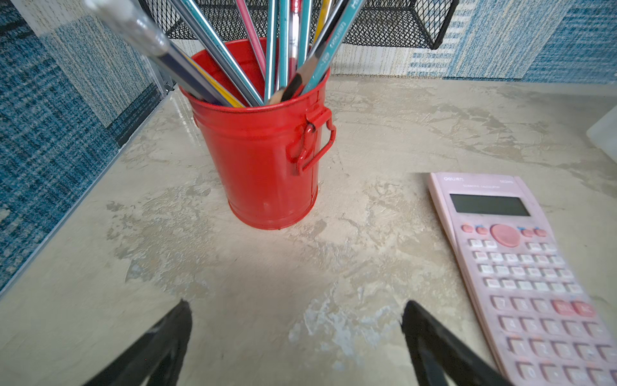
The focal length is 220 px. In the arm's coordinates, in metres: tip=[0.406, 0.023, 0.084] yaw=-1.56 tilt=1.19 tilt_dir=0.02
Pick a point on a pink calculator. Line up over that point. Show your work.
Pink calculator: pixel (551, 342)
Where the gripper would land: (296, 338)
Gap right in the image ≈ 0.157 m
Gap up in the image ≈ -0.006 m
Image right, in the arm's axes = (cos(yaw), sin(yaw)) = (cos(-1.56), sin(-1.56)) = (0.011, -1.000)
Image up, in the arm's axes = (-sin(yaw), cos(yaw)) = (1.000, 0.011)
Move = gap right × image right + gap up × image up = 0.157 × (0.011, -1.000) + (-0.006) × (1.000, 0.011) = (-0.004, -0.157) m
New position = tip + move = (0.406, 0.023) + (-0.004, -0.157) = (0.402, -0.134) m
Length of the move = √((-0.004)² + (-0.157)²) = 0.157 m
Lined up before moving (within 0.02 m)? 0.157 ≥ 0.02, so no
